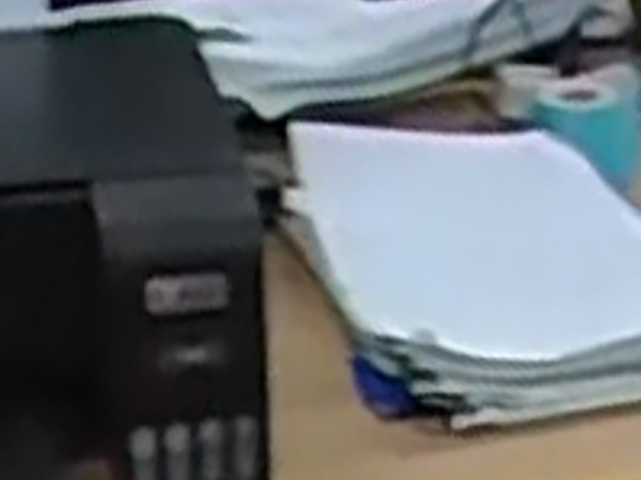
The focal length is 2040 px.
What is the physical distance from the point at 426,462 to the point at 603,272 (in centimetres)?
19.4

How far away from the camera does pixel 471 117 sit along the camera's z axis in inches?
63.75

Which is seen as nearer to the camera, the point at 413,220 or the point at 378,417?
the point at 378,417

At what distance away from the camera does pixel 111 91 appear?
1.348 metres

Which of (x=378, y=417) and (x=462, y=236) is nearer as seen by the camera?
(x=378, y=417)

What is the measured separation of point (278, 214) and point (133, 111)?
137 mm

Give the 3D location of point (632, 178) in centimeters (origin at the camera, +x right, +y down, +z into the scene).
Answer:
(22.9, -4.5, 149.7)

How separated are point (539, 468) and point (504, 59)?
587 millimetres

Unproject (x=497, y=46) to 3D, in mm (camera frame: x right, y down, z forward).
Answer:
(144, -157, 1668)

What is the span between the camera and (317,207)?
1386mm

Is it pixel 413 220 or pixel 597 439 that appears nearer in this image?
pixel 597 439

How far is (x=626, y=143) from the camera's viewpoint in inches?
58.02

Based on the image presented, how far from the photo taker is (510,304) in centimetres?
133.0

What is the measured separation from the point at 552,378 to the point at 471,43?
0.550 meters

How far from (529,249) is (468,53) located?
42.2cm

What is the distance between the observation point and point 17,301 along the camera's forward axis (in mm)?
1061

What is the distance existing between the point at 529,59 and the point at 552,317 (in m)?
0.374

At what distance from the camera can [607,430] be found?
3.844ft

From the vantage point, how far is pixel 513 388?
117.4 centimetres

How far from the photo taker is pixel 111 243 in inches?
41.88

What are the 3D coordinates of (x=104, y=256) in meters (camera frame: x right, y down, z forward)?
(-0.111, 0.008, 1.049)
